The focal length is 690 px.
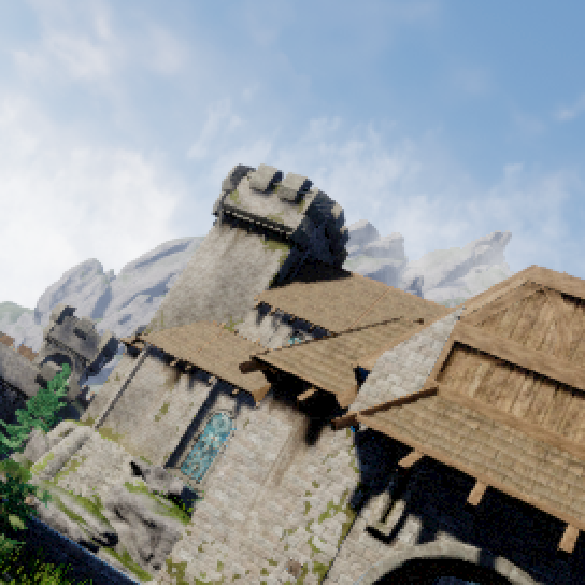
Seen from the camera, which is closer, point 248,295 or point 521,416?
point 521,416

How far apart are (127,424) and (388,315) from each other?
16492mm

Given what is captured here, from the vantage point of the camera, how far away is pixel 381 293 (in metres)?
43.8

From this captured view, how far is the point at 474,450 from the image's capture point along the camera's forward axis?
1143 centimetres

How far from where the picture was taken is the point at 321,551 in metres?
11.5

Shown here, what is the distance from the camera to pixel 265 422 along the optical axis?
52.6ft

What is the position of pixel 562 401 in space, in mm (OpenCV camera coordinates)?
(4416, 1833, 12152)

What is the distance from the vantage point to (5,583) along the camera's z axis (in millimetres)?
8679

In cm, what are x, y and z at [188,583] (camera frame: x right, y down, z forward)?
(-230, 629, 1456)

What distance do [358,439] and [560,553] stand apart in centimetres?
355

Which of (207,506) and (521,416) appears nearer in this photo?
(521,416)

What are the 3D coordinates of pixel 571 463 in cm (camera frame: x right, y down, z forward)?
(429, 270, 1143)

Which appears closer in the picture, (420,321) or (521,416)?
(521,416)

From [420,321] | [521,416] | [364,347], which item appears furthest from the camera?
[420,321]

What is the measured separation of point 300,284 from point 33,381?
1120 inches

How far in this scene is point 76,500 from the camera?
19599 millimetres

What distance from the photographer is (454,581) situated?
3741 centimetres

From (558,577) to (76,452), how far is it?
1158 inches

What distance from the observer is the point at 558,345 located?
12.6 metres

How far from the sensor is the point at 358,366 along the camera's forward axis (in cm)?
1302

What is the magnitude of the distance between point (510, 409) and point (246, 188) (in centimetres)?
3567

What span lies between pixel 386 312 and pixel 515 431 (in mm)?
30156

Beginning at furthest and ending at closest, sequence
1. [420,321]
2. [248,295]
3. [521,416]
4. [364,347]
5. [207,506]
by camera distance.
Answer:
[248,295], [420,321], [364,347], [207,506], [521,416]
